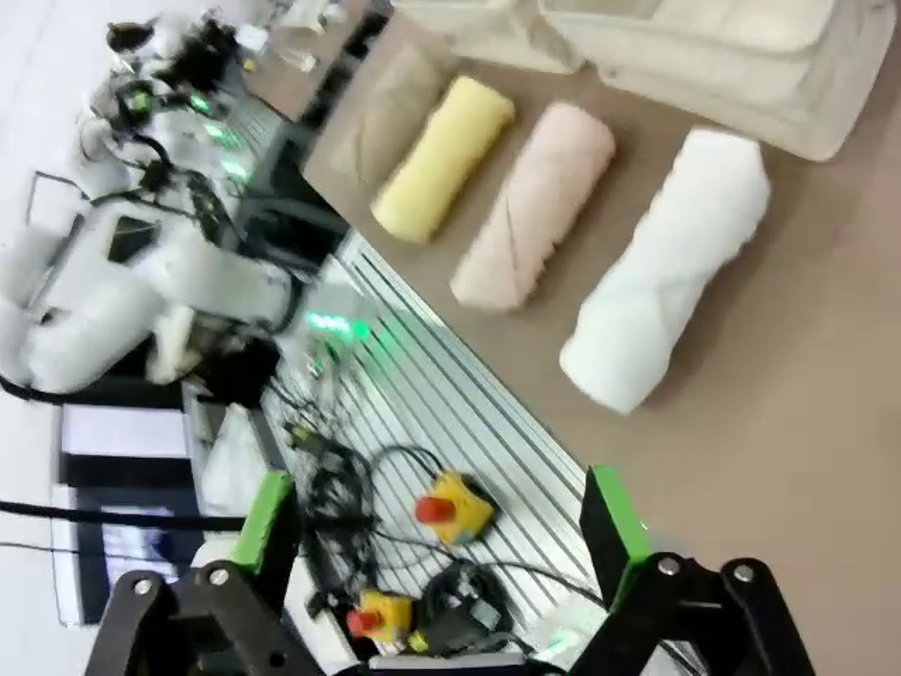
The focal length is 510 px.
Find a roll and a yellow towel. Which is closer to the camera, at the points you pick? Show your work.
Roll: at (708, 207), depth ≈ 32.1 cm
Yellow towel: at (465, 126), depth ≈ 55.0 cm
Depths: 32.1 < 55.0
Closer to the camera: roll
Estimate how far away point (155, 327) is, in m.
0.746
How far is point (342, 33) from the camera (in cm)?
159.5
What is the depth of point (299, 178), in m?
1.867
